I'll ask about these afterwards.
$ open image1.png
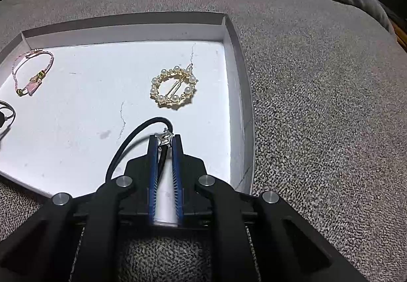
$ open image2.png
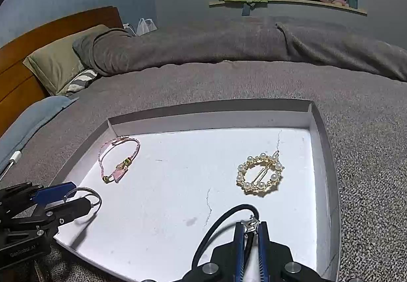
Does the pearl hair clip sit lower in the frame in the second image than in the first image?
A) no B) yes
B
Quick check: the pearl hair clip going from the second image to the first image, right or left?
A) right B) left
B
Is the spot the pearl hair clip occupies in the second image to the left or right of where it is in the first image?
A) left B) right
B
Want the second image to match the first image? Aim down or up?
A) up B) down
B
